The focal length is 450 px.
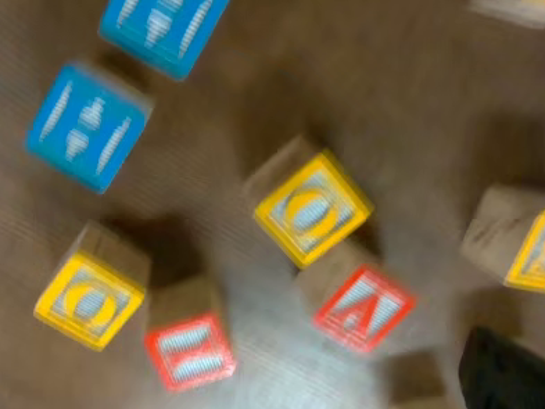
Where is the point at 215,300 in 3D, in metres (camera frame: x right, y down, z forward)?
(-0.024, 0.039, 0.185)

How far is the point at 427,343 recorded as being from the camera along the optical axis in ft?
0.75

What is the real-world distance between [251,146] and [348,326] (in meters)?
0.08

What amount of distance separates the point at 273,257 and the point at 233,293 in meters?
0.03

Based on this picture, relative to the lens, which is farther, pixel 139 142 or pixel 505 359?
pixel 139 142

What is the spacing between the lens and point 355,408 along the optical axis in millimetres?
238

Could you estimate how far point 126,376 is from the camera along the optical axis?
0.21m

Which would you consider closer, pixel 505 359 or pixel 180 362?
pixel 505 359

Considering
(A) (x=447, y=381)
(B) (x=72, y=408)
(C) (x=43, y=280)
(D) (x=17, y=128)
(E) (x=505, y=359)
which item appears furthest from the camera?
(A) (x=447, y=381)

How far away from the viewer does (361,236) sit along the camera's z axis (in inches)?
7.95

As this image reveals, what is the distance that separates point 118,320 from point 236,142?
82mm

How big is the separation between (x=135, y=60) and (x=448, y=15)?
0.12m

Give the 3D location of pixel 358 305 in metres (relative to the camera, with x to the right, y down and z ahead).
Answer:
(0.032, 0.039, 0.177)

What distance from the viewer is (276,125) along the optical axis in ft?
0.58

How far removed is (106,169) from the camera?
142 mm

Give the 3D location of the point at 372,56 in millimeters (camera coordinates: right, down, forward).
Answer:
(37, -56, 175)

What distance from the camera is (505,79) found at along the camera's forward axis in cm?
18.8

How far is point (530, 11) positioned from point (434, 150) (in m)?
0.06

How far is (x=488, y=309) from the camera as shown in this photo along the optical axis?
22.7 centimetres

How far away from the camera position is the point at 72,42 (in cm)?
15.4

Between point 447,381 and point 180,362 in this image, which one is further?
point 447,381

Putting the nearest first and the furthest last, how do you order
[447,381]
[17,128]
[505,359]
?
[505,359] → [17,128] → [447,381]

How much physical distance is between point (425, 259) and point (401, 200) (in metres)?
0.03
